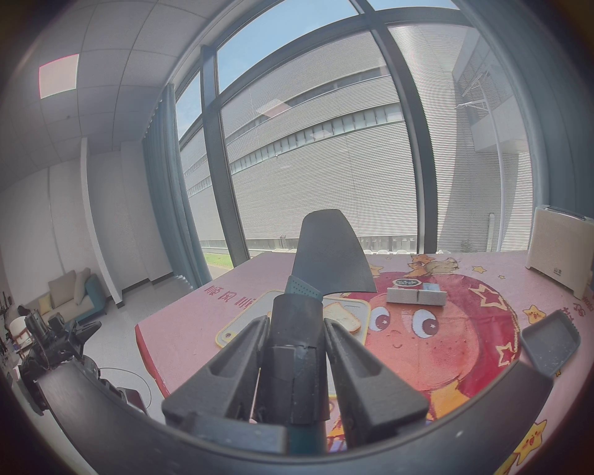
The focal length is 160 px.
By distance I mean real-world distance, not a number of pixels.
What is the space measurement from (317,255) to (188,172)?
2314mm

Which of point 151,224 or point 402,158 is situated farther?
point 151,224

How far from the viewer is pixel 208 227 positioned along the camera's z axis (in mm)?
1857

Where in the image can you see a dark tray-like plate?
[549,333]

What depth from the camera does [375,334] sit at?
21.9 centimetres

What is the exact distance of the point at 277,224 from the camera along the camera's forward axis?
131.6cm

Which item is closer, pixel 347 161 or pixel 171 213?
pixel 347 161

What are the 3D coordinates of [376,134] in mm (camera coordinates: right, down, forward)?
(440, -573, 742)

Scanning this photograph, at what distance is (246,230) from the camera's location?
1.54 m

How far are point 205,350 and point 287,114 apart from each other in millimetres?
1297

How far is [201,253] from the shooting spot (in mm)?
1708

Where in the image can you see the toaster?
(559, 248)

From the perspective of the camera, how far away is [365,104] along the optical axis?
27.78 inches

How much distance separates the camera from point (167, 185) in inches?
62.19

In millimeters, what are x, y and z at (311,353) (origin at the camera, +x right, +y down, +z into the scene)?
(6, 51, 62)

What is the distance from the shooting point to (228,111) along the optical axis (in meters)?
1.19

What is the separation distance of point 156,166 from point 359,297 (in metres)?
2.82

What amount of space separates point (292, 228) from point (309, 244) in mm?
1116
